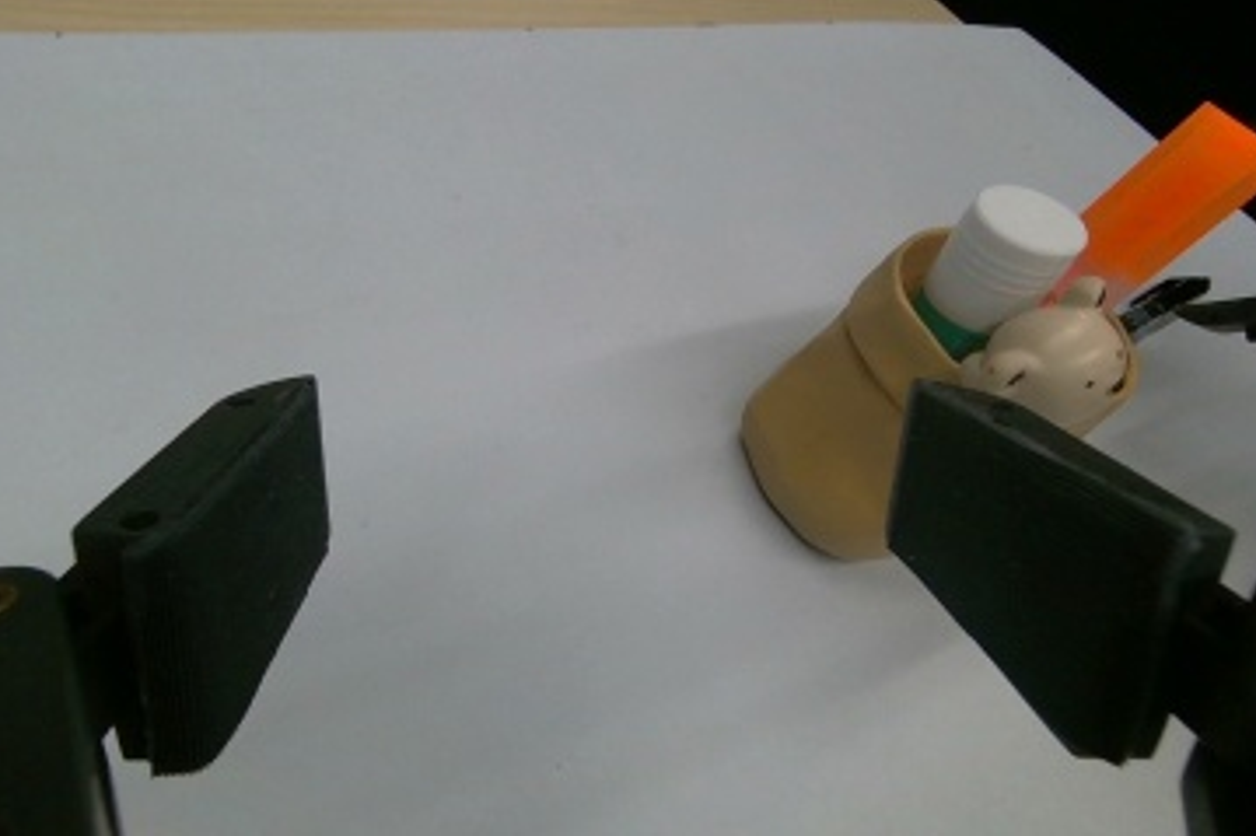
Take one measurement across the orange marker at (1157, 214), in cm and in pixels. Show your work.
Real size: about 2.4 cm
Endpoints: (1125, 176), (1186, 248)
Size in the image = sqrt((1186 - 1125)^2 + (248 - 176)^2) = 94 px
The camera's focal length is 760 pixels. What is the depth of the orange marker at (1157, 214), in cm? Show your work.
Distance from the camera = focal length * real size / size in the image = 760 * 2.4 / 94 = 19.4 cm
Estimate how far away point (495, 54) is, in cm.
34.8
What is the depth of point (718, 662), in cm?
20.8
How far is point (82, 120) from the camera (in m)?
0.261
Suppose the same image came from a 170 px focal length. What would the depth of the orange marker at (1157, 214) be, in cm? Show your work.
Distance from the camera = focal length * real size / size in the image = 170 * 2.4 / 94 = 4.3 cm
